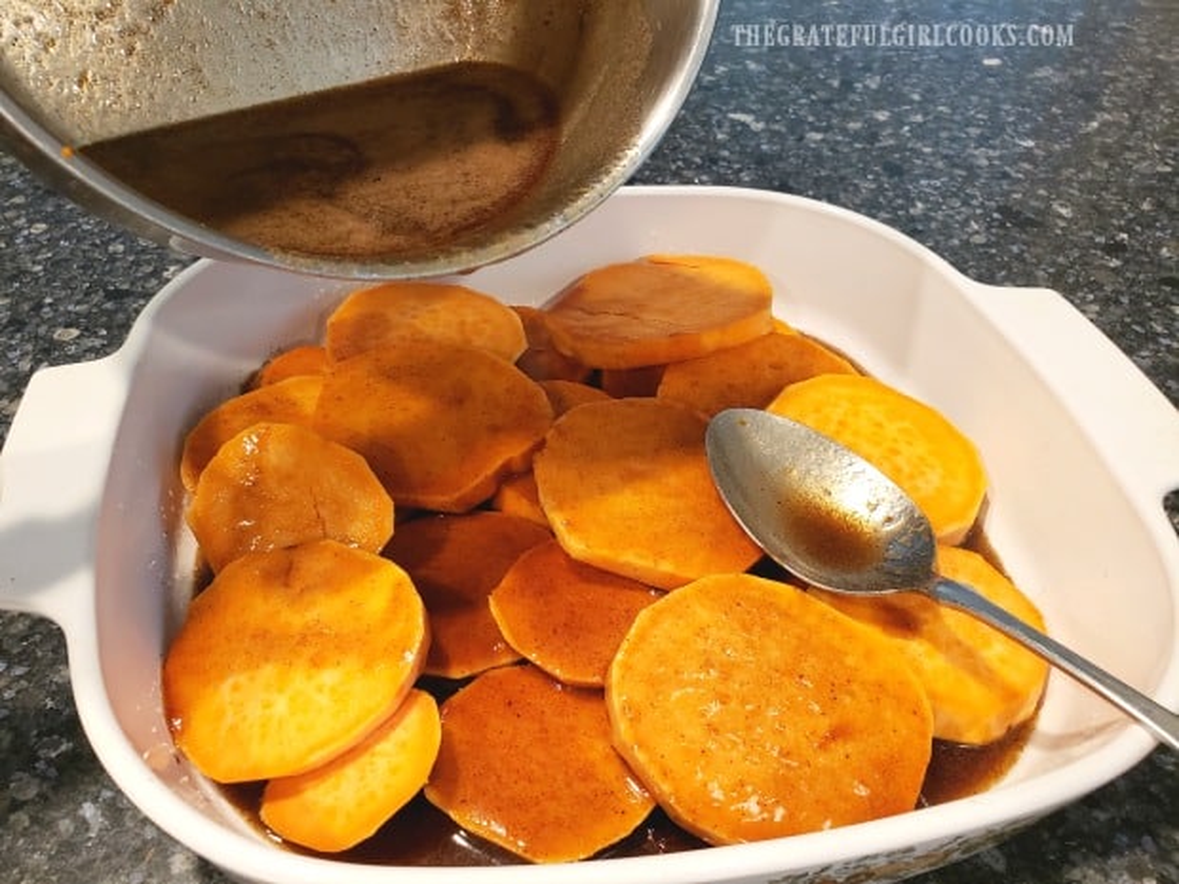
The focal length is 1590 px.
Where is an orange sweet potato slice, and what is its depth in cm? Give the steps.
Position in the image: (767, 711)
Edge pixels: (611, 666), (927, 761)
Apparent span = √((927 - 611)² + (761 - 666)²) = 330 px
Physical span ≈ 7.0 cm
Depth = focal length × physical span / apparent span = 1590 × 7.0 / 330 = 33.7 cm
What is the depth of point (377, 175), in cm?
34.0
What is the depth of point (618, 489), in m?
0.38
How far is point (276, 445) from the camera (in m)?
0.38
